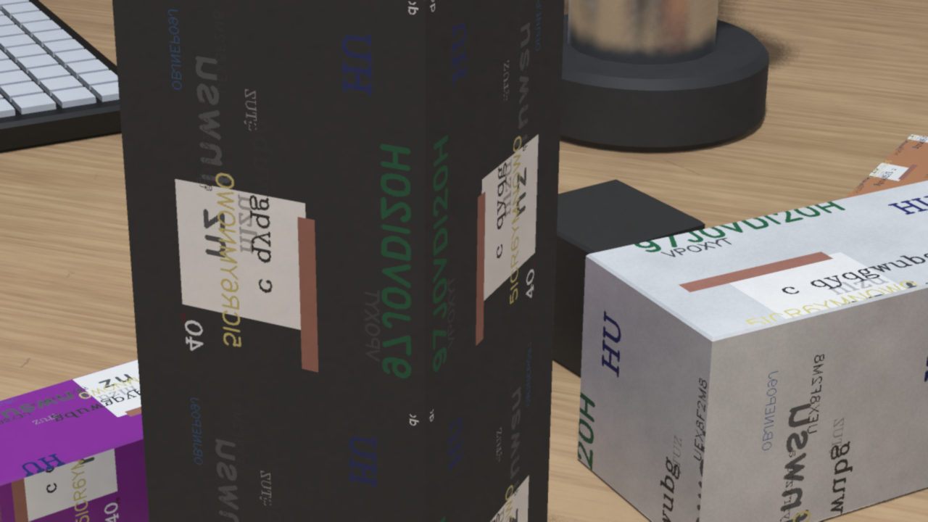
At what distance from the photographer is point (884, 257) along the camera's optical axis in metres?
0.55

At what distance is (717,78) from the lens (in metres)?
0.83

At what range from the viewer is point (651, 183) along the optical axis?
797mm

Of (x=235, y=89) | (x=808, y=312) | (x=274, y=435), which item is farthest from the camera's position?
(x=808, y=312)

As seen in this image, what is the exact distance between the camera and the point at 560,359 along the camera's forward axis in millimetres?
636

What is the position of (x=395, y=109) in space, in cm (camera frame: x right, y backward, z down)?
(-1.4, -36.2, -3.0)

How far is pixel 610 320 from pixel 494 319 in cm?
13.4

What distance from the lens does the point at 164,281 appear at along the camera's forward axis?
40.4cm

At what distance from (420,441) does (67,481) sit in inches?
5.85

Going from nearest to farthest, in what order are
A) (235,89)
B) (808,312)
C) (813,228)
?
(235,89)
(808,312)
(813,228)

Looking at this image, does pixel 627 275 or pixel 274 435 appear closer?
pixel 274 435

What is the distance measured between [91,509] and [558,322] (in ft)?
0.63

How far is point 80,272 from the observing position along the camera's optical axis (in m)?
0.70

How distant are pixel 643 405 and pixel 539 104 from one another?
147 millimetres

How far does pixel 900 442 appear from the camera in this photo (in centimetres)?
55.0

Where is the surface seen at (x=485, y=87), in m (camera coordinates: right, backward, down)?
(0.005, -0.386, -0.037)

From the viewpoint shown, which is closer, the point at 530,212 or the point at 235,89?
the point at 235,89

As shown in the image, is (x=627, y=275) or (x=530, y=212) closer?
(x=530, y=212)

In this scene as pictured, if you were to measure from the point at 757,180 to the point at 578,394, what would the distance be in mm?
221

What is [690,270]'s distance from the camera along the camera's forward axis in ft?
1.76

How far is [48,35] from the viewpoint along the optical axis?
931 millimetres

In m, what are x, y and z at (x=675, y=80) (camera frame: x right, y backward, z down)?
(0.095, -0.819, -0.081)

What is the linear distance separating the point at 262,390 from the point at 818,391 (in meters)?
0.19
